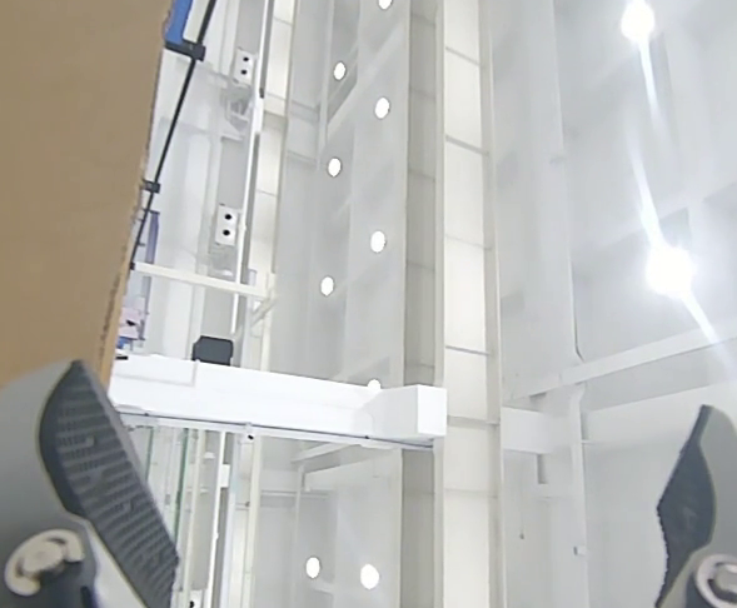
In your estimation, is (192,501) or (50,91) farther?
(192,501)

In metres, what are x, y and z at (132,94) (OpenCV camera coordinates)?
(-0.069, -0.061, 0.183)

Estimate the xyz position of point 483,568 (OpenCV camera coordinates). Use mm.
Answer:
(915, 2092, 4481)

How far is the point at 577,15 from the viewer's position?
489.7 cm

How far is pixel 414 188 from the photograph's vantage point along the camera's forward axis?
226.28 inches

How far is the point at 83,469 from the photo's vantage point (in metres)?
0.092

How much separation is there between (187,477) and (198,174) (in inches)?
126.92

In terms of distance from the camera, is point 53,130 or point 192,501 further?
point 192,501

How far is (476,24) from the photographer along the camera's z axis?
18.582 feet

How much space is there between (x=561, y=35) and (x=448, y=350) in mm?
2703

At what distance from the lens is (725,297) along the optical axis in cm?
350.8

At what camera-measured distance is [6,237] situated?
18.3cm

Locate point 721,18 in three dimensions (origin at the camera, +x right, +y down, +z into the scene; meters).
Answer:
(2.236, -1.824, 3.851)

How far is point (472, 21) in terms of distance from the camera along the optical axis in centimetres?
564.5

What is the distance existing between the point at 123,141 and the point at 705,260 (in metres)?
4.087

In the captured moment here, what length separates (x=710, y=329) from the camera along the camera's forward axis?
3494mm

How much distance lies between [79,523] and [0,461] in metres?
0.015

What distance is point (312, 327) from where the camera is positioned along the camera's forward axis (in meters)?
6.581

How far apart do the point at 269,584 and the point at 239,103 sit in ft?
16.766

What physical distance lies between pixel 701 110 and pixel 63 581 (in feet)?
14.763
